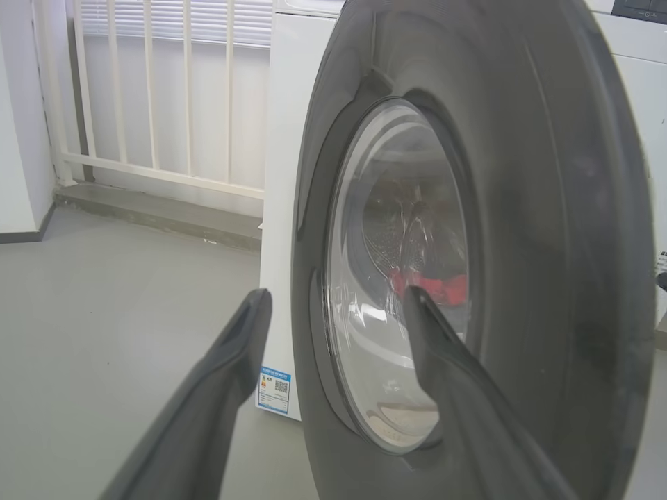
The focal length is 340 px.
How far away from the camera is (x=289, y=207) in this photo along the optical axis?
1.697 ft

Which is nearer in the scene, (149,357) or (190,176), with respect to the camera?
(149,357)

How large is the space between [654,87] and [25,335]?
1.322 metres

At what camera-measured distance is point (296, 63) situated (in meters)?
0.453

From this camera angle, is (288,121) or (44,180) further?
(44,180)

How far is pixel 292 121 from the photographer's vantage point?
0.478 meters

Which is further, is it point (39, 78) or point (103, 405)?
point (39, 78)

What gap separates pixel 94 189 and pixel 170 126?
1.926 feet

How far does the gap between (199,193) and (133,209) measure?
0.958ft

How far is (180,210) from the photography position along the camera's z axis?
1.554 metres

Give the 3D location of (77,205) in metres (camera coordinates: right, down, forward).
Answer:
(-1.246, -0.215, 1.640)

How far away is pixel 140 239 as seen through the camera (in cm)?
148.8

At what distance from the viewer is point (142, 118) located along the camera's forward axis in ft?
4.820

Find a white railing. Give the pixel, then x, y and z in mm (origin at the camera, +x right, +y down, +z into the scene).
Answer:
(151, 91), at (-748, -653, 1407)

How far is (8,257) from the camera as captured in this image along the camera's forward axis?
123.9cm

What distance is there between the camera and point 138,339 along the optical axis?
0.889 metres

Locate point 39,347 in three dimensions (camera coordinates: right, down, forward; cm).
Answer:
(-73.1, 24.3, 81.3)

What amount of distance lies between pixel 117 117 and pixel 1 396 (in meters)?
1.251
